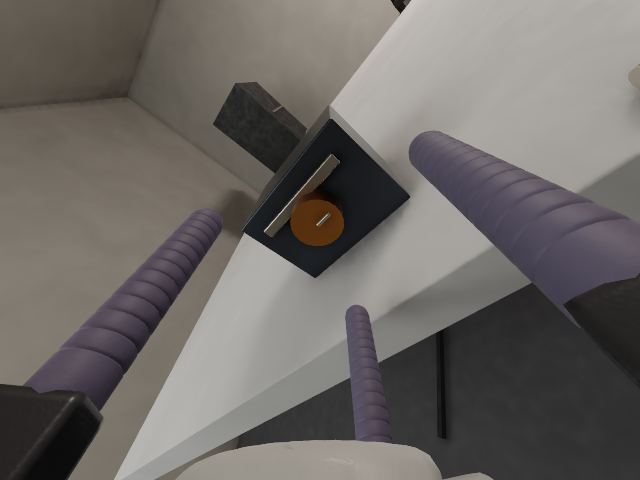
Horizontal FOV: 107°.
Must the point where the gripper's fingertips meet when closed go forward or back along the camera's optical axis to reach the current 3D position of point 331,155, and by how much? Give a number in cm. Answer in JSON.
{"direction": "forward", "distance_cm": 7.1}

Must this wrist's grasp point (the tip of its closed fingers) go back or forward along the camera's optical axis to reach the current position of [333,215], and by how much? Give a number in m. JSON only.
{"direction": "forward", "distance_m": 0.084}

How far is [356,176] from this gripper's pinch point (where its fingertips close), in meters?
0.11

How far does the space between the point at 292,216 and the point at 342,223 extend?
0.158 ft

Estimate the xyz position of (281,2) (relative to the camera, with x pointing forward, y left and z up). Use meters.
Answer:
(2.582, 0.417, 2.570)

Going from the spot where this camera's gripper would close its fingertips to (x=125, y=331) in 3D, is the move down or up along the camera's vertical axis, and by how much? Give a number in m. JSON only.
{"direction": "down", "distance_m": 0.028}

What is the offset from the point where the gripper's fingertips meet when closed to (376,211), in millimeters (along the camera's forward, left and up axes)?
(108, -54, 27)

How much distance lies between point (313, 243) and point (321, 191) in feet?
0.17

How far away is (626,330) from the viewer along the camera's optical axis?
0.094 ft

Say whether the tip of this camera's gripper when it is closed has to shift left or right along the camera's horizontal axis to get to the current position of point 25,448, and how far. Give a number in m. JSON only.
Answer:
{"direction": "left", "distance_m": 0.060}

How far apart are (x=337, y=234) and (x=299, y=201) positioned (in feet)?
0.16

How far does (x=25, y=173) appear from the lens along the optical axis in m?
1.73

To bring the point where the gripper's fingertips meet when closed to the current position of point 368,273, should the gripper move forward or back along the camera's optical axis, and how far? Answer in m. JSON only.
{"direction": "forward", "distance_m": 0.083}

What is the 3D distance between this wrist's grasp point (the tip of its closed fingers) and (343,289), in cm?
11.5

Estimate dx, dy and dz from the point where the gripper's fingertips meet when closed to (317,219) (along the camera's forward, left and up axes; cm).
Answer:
(8.6, 0.7, 1.7)

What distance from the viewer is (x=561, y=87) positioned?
0.17 m

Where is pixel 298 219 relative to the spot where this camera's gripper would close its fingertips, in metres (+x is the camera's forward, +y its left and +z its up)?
(0.087, 0.025, 0.017)

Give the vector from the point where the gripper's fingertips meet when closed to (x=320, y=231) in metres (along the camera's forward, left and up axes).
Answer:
(0.094, 0.004, 0.006)

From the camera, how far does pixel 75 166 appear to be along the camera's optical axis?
201.8cm

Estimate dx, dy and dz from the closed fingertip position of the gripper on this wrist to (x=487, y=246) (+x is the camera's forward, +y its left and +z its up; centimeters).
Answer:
(0.5, -9.8, -0.7)
